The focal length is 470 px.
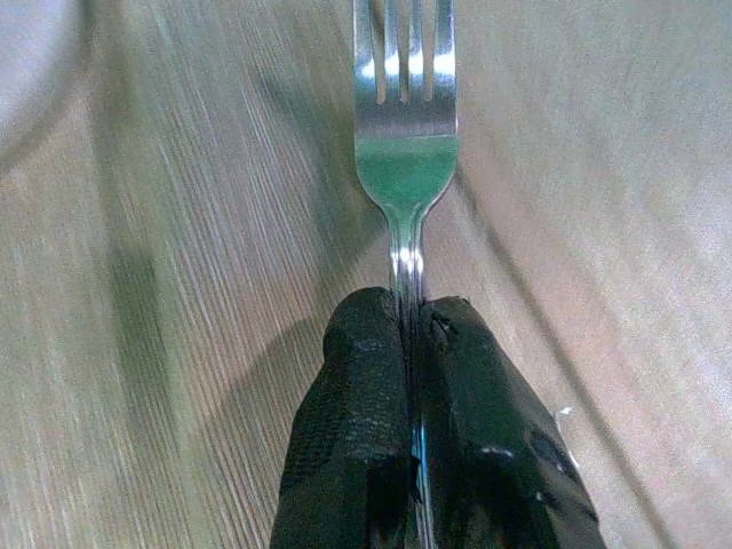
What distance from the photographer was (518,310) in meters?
0.122

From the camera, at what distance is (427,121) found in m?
0.116

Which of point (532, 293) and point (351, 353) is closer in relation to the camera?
point (351, 353)

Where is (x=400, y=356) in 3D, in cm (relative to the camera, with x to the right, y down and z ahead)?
(0.5, 1.3, 7.5)

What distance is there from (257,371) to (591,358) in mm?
85

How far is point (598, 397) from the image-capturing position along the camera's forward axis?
0.381ft

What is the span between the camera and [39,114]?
119mm

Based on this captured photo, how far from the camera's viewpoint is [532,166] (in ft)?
0.427

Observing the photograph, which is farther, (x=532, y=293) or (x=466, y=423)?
(x=532, y=293)

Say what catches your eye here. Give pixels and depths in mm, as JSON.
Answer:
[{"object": "shiny metal fork", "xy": [406, 172], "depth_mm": 114}]

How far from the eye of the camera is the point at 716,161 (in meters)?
0.128

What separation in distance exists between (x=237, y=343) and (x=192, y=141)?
2.27 inches

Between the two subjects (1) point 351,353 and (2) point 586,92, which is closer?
(1) point 351,353

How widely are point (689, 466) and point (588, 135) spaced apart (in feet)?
0.294

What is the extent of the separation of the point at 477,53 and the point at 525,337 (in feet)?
0.278

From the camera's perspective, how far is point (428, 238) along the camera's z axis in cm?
12.7

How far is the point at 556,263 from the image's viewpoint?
0.407 feet

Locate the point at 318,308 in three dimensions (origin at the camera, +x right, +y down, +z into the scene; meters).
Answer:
(-0.013, 0.009, 0.120)
